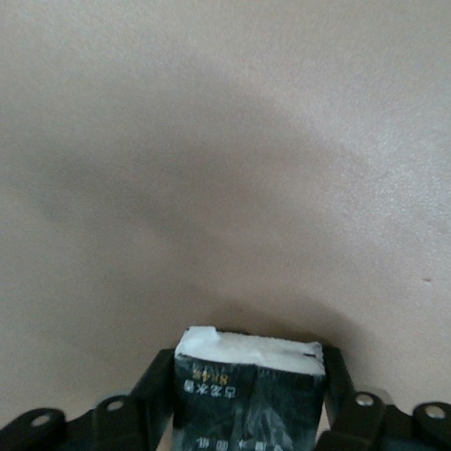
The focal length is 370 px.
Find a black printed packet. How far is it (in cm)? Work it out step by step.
Pixel: (249, 391)
Edge pixels: (175, 391), (323, 395)
Size in the image = sqrt((323 - 175)^2 + (395 - 391)^2) = 148 px
Physical size: about 4.9 cm
Distance from the camera = focal length * physical size / size in the image = 370 * 4.9 / 148 = 12.3 cm
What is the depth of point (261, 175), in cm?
13.8
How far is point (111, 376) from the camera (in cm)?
15.3
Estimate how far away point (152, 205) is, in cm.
14.1
